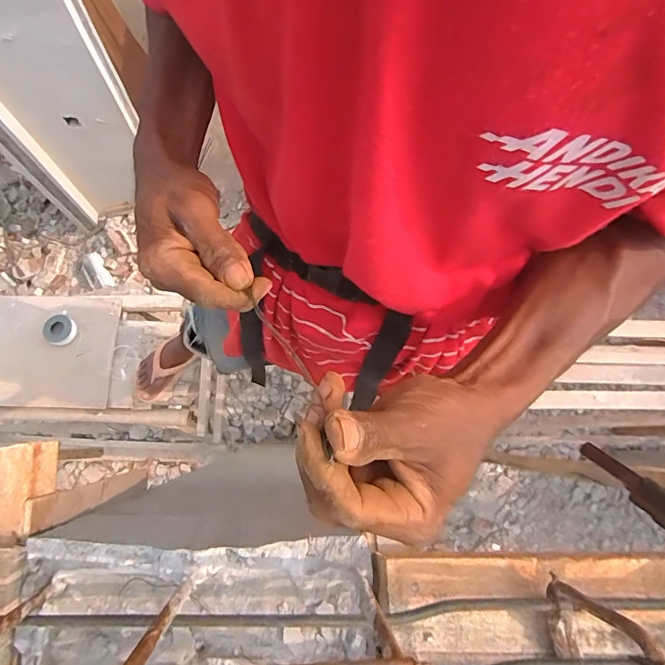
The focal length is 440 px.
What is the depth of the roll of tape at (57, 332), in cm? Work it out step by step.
Opposite edges: (42, 329), (77, 330)
Physical span ≈ 10.3 cm
Apparent span = √((77 − 42)² + (330 − 329)²) = 35 px
Depth = focal length × physical span ÷ apparent span = 440 × 10.3 ÷ 35 = 129.5 cm
